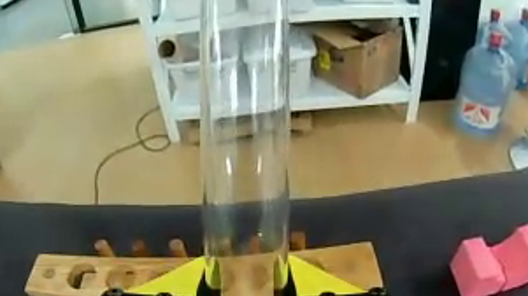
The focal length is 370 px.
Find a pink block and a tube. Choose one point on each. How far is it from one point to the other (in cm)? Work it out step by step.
Pink block: pixel (523, 256), depth ≈ 24.4 cm
Tube: pixel (242, 46), depth ≈ 9.1 cm
Difference across the image ≈ 26.8 cm
Depth difference = 24.4 - 9.1 = 15.3 cm
Total distance = √(difference across the image² + depth difference²) = √(26.8² + 15.3²) = 30.9 cm
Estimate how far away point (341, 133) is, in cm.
167.6
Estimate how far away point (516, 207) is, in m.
0.326
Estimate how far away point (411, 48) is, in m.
1.587
